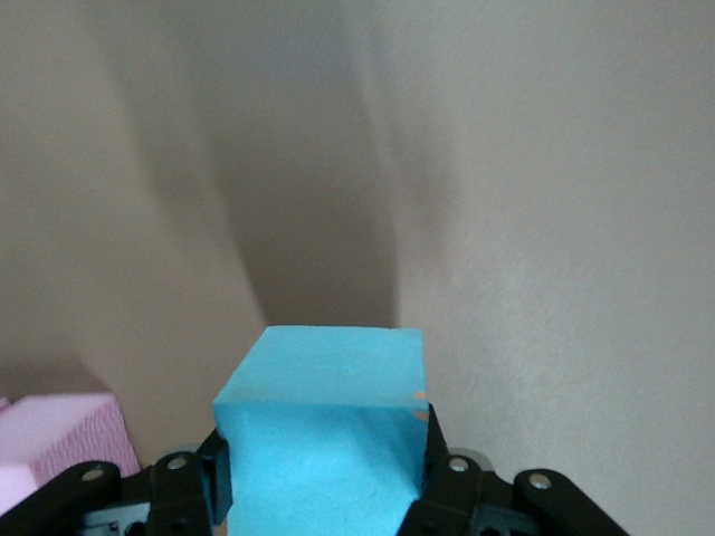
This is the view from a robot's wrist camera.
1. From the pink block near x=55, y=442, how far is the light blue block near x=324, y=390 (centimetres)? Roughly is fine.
18 cm
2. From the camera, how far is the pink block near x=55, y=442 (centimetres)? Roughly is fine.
22 cm
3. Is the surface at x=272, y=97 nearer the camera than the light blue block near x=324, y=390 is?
nope
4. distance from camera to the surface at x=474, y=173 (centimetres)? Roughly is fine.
19 cm
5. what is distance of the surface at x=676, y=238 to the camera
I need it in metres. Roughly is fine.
0.19 m
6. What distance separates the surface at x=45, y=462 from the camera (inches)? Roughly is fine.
8 in
